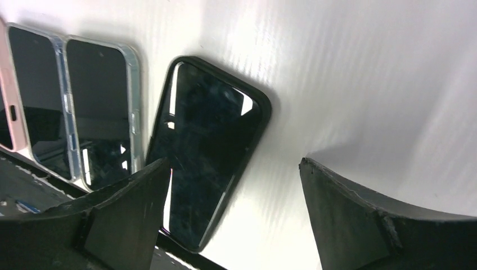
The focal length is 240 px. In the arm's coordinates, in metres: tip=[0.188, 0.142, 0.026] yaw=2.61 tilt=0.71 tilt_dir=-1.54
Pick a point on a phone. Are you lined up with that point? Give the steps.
Phone: at (35, 44)
Spot straight below the gripper: (241, 157)
Offset right in the picture ≈ -0.193 m
Offset up in the picture ≈ 0.073 m
Picture right, in the arm's axes = (cos(yaw), sin(yaw)) = (cos(2.61), sin(2.61)) = (-0.862, 0.507)
Picture up, in the arm's axes = (-sin(yaw), cos(yaw)) = (-0.507, -0.862)
Move = offset right × picture right + offset up × picture up = -0.193 × (-0.862, 0.507) + 0.073 × (-0.507, -0.862) = (0.129, -0.161) m
New position = tip + move = (0.188, 0.142) + (0.129, -0.161) = (0.317, -0.019) m
Length of the move = √(0.129² + (-0.161)²) = 0.206 m
Lined up (within 0.02 m)? 0.206 ≥ 0.02, so no
